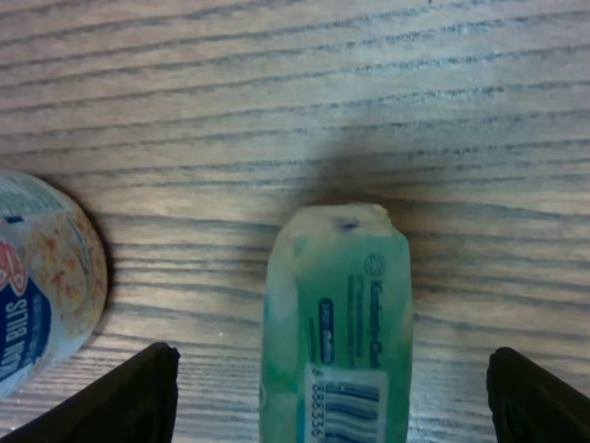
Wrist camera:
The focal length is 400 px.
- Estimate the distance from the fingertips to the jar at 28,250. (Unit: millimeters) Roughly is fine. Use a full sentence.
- From the end effector fingertips to the jar at 28,250 it is 84mm.
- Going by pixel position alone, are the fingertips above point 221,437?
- Yes.
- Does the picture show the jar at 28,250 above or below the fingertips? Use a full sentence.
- The jar at 28,250 appears above the fingertips in the picture.
